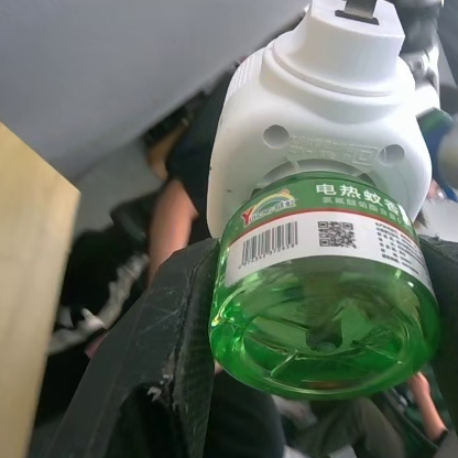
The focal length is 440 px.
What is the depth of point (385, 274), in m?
0.071
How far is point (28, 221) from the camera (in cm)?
37.5
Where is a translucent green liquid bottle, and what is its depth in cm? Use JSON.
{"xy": [323, 300], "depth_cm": 7.4}
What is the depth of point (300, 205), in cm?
7.7
